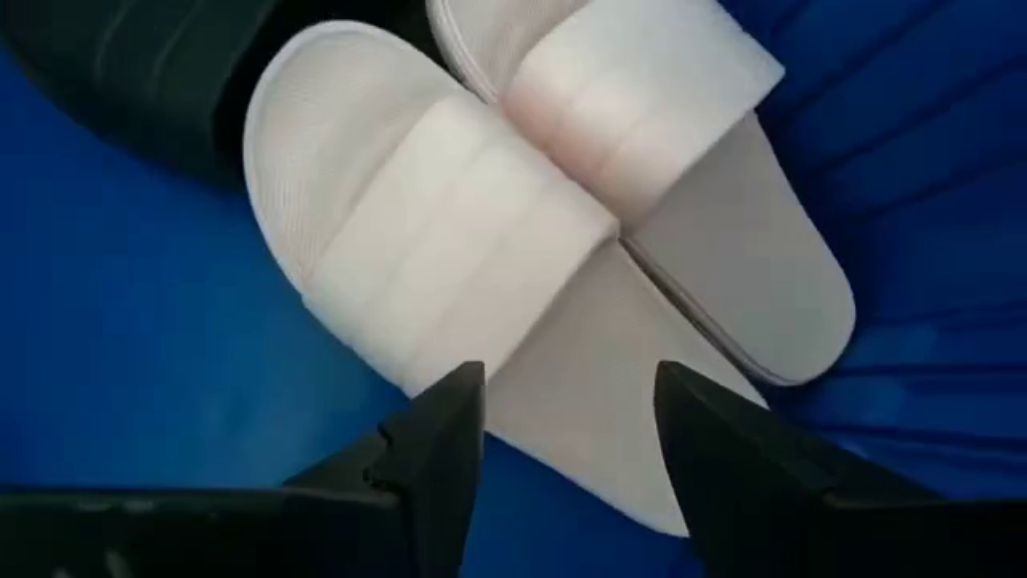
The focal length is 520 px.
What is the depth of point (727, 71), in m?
0.18
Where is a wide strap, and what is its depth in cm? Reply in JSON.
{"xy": [472, 232], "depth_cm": 16.9}
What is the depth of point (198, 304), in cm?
22.7
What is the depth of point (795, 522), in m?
0.06
